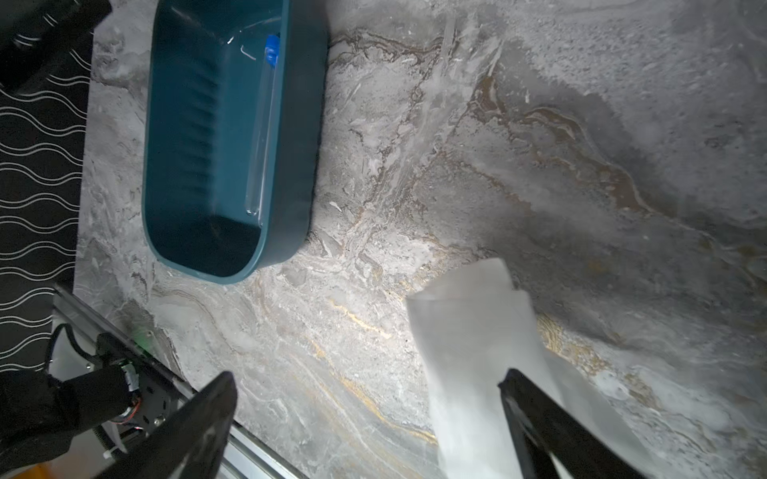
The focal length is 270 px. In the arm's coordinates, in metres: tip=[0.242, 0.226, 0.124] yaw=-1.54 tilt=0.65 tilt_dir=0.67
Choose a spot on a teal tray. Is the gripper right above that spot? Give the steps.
Teal tray: pixel (206, 238)
Going straight down, the gripper lands at: (437, 314)
Gap right in the image ~ -0.238 m
Gap up in the image ~ 0.053 m
Image right, in the arm's axes = (cos(yaw), sin(yaw)) = (cos(-1.54), sin(-1.54)) = (0.031, -1.000)
Image up, in the arm's axes = (-sin(yaw), cos(yaw)) = (1.000, 0.031)
Move = gap right * image right + gap up * image up = -0.238 * (0.031, -1.000) + 0.053 * (1.000, 0.031) = (0.046, 0.240) m
Target = tip + move = (0.242, 0.226) + (0.046, 0.240) = (0.288, 0.466) m
Distance to move = sqrt(0.046**2 + 0.240**2) = 0.244 m
Lined up (within 0.02 m)? 0.244 >= 0.02, so no
